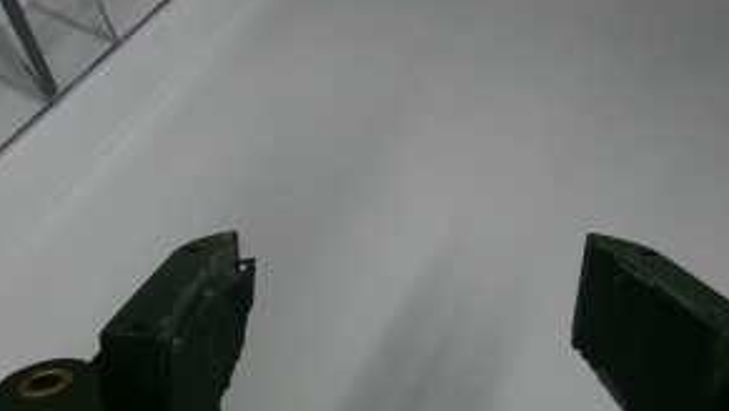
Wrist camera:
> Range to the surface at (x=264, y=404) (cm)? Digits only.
17.2
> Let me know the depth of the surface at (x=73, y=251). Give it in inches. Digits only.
7.9
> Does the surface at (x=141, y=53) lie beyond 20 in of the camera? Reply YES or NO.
NO
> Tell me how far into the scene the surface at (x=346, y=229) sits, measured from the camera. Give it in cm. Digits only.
20.5
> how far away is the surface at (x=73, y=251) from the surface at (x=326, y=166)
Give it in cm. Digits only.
10.1
